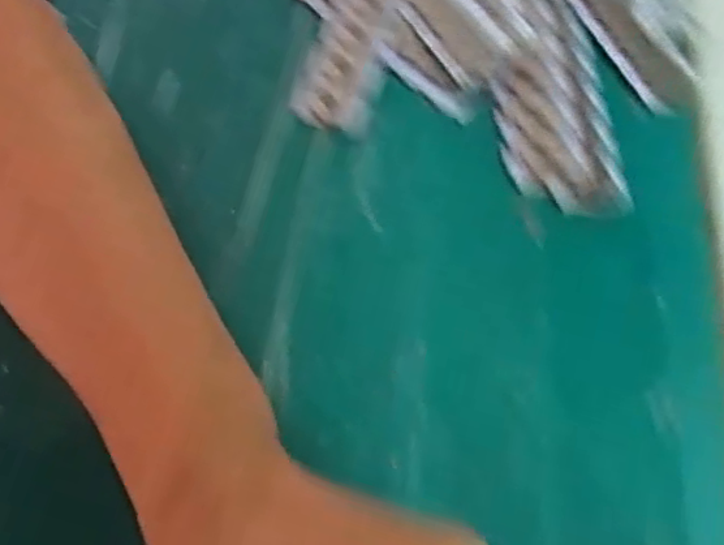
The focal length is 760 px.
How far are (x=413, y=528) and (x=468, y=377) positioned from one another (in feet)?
0.286

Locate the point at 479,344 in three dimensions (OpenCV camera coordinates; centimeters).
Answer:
(4.2, 2.4, 30.1)

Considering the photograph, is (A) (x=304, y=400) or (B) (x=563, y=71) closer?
(A) (x=304, y=400)

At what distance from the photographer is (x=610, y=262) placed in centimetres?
31.0

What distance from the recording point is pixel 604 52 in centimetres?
34.1

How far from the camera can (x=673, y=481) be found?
11.82 inches

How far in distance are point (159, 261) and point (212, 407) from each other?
0.055 metres

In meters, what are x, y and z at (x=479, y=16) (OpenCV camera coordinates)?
(0.053, -0.116, 0.333)

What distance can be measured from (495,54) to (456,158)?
50 mm

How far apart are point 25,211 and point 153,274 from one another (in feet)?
0.161

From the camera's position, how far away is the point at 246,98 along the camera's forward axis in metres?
0.329

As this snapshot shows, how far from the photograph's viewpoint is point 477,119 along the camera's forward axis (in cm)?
33.0

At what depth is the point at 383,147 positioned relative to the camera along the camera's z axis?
1.065 ft

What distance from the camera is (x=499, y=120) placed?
0.329m

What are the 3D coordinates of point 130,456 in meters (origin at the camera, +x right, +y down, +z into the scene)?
(-0.072, 0.054, 0.240)

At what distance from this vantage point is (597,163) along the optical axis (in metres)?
0.323

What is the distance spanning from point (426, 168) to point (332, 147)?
4.1cm

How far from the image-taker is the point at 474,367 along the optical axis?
0.300 meters
